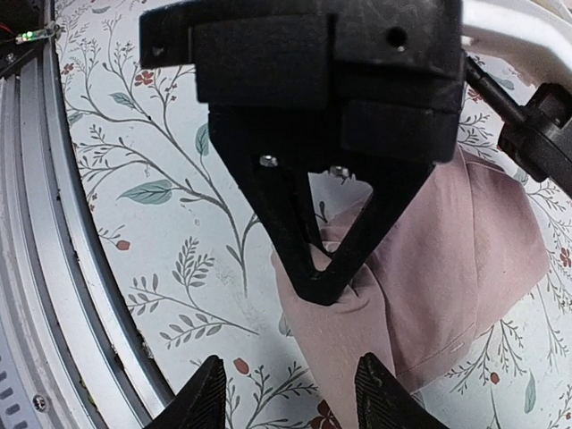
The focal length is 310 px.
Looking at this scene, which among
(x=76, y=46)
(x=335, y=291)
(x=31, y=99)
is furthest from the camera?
(x=76, y=46)

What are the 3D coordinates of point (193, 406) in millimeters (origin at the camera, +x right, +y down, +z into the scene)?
(-23, 47, 62)

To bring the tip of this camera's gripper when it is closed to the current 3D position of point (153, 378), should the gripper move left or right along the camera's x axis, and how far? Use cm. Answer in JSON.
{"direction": "left", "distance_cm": 6.7}

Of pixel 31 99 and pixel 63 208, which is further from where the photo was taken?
pixel 31 99

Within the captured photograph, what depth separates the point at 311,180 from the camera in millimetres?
160

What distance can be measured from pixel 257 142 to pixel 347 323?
0.076m

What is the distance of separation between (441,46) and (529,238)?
0.148 metres

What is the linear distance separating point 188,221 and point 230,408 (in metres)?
0.096

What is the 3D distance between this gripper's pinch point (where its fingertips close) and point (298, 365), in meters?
0.041

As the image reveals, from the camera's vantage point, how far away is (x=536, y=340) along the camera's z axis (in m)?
0.129

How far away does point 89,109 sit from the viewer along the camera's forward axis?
17.9 cm

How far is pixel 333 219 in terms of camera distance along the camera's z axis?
5.94 inches

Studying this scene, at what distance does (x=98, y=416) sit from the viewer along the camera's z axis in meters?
0.114

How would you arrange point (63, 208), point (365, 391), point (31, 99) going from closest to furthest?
point (365, 391) → point (63, 208) → point (31, 99)

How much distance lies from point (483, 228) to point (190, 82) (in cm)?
19.8

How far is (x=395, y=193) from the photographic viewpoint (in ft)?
0.249

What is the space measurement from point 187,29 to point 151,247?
123 mm

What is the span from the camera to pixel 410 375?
117 millimetres

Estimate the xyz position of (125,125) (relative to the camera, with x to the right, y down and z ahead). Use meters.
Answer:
(-0.105, -0.056, 0.174)

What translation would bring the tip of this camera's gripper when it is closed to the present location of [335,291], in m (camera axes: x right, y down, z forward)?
(0.017, -0.022, 0.018)

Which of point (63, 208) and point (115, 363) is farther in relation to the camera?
point (63, 208)

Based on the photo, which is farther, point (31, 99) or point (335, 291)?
point (31, 99)

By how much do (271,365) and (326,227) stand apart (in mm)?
71

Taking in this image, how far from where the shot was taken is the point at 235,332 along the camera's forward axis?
134 mm

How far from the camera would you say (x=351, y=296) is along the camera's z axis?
11.7 centimetres

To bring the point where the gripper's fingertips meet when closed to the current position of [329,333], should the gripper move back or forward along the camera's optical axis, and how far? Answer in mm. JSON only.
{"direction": "forward", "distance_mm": 19}

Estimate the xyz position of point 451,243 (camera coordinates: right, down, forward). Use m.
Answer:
(0.081, 0.015, 0.135)
